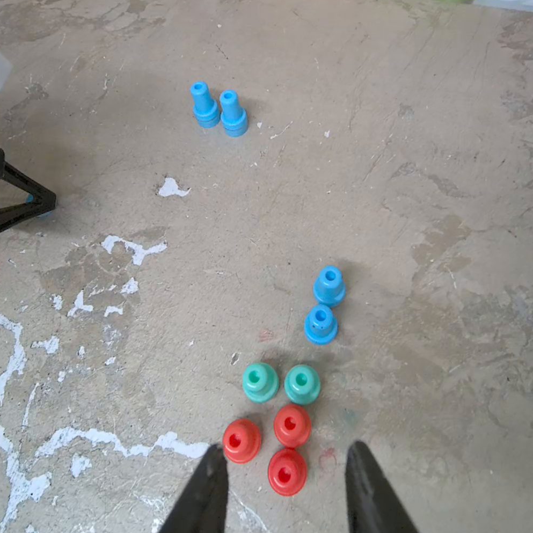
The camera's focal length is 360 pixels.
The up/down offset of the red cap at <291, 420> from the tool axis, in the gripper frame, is 0.106 m down.
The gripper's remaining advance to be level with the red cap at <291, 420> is 0.104 m.
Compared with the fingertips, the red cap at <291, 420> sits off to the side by 0.004 m right.
